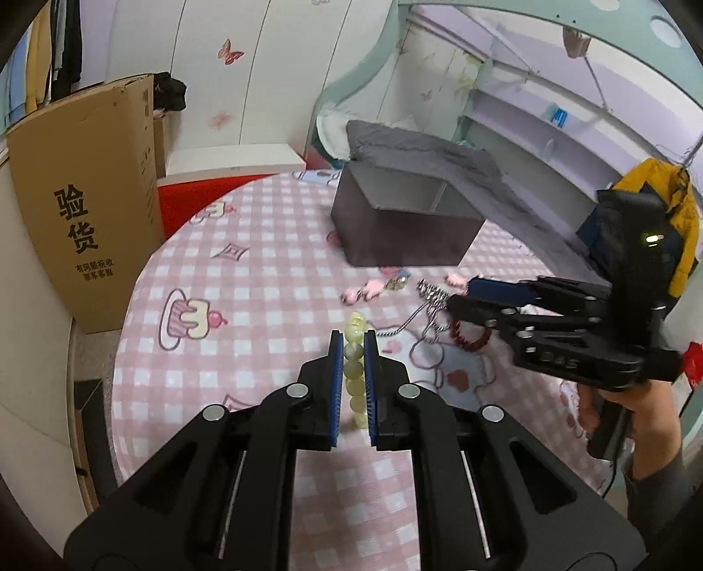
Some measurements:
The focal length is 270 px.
The camera is separated from point (x=517, y=241) by 42.1 centimetres.
From the viewpoint of this photo, point (x=509, y=226) is 96.7 centimetres away.
The picture puts point (x=453, y=64) at a depth of 132.8 centimetres.
The distance between the lens and point (x=418, y=268) is 28.0 centimetres.
Comparing point (x=342, y=465) and point (x=263, y=72), the smaller distance from the camera belongs to point (x=342, y=465).
